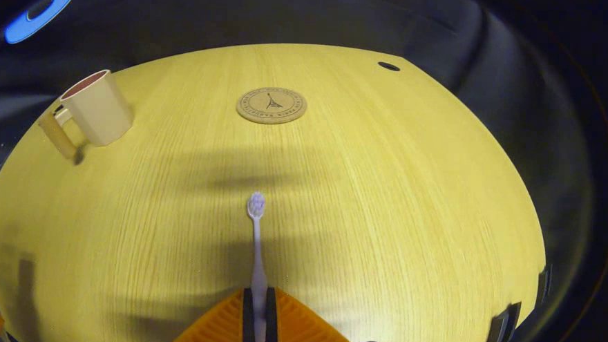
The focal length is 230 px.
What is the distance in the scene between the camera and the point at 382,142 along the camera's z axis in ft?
0.824

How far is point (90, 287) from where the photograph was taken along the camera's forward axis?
9.5 centimetres

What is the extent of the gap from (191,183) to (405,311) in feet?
0.742

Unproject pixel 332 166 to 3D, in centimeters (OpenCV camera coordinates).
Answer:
(2.8, -0.5, 21.5)

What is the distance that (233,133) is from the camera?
230mm

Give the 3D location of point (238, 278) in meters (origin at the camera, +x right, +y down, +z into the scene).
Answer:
(-0.043, 0.086, 0.135)

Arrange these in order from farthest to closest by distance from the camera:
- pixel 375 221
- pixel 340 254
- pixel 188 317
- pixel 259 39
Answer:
pixel 259 39 > pixel 375 221 > pixel 340 254 > pixel 188 317

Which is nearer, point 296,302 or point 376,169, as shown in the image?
point 296,302

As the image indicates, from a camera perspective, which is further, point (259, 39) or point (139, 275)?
point (259, 39)

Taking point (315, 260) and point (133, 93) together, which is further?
point (133, 93)

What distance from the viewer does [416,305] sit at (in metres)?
0.136

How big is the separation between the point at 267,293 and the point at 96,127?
282mm

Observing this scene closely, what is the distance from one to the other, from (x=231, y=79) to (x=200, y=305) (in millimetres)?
343

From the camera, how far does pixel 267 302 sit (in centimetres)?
11.0

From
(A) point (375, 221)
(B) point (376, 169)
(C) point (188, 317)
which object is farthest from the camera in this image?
(B) point (376, 169)

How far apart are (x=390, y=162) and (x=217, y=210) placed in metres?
0.184

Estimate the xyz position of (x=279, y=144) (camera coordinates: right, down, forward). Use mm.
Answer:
(-24, -30, 225)

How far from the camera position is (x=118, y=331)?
0.262 feet

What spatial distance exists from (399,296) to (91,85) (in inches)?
14.98

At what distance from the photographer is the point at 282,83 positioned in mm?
316

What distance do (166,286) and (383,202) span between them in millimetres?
199

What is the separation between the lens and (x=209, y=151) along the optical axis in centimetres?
20.9

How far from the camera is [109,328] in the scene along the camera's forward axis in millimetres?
78
